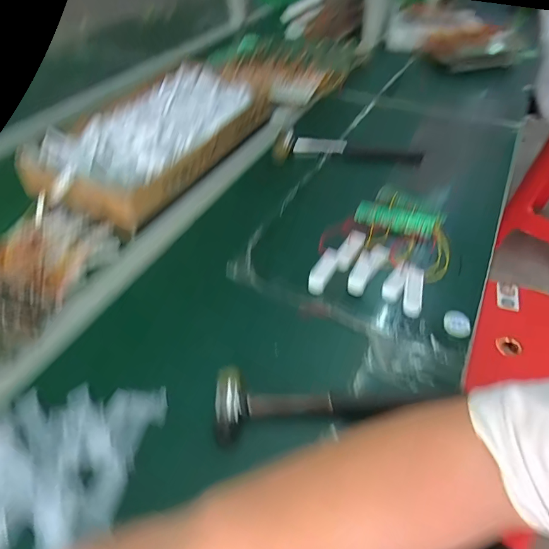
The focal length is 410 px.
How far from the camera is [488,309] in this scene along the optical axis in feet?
2.659

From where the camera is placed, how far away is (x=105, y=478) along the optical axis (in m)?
0.347

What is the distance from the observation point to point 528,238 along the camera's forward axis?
149.2cm

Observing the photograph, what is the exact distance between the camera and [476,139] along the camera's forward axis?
0.914 meters

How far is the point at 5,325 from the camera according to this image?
1.495ft

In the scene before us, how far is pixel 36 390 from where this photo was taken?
1.322 ft

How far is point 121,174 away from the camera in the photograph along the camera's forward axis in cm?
64.2

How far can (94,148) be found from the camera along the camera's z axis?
679mm

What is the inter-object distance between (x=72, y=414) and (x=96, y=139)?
0.474 m

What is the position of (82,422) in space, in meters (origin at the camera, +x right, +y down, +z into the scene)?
(-0.176, 0.136, 0.378)

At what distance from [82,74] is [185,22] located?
1.738 feet

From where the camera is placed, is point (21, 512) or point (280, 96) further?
point (280, 96)

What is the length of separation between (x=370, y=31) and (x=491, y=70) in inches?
12.74

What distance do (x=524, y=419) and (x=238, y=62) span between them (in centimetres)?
88.8

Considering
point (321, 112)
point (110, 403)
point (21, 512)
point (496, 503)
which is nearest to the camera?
point (496, 503)

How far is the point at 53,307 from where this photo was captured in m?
0.481

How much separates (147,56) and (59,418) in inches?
39.26

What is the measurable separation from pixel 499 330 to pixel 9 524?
82.4 centimetres

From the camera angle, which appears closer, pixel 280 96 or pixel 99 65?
pixel 280 96

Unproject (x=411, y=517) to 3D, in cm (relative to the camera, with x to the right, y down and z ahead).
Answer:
(9.6, 17.0, 28.7)

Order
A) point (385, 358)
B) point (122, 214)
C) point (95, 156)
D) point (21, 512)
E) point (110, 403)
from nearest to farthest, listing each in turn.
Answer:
1. point (21, 512)
2. point (110, 403)
3. point (385, 358)
4. point (122, 214)
5. point (95, 156)

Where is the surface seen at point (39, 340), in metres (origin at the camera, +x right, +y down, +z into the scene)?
(-0.255, 0.072, 0.447)

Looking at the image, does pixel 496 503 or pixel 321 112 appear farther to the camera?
pixel 321 112
